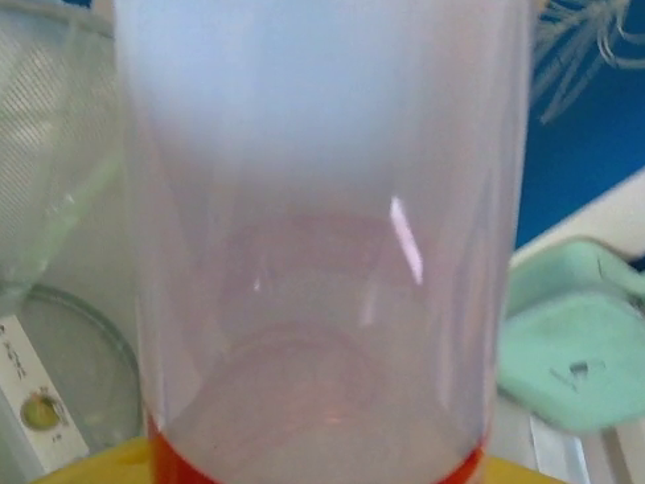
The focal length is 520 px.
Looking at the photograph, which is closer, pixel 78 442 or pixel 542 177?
pixel 78 442

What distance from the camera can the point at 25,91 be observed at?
0.276 metres

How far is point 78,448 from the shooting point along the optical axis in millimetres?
355

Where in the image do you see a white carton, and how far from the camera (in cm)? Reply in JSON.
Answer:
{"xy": [11, 389], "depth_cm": 35.4}

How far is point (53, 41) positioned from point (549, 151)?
0.466m

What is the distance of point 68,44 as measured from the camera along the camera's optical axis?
26.7 cm

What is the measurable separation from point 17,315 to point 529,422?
677mm

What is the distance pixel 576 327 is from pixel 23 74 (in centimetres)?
60.2

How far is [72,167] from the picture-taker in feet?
1.069

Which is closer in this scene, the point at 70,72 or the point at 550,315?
the point at 70,72

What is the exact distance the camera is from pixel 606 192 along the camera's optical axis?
1.929 ft

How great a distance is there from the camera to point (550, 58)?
47.0 centimetres

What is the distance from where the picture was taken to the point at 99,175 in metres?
0.333

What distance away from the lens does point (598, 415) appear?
0.721 metres

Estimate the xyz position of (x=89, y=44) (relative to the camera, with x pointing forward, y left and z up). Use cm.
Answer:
(27.1, 12.4, 10.5)

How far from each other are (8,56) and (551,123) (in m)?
0.463

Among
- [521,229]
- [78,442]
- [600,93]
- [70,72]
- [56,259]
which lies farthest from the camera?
[521,229]

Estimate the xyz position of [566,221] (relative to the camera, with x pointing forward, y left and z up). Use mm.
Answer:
(624, -283, 23)
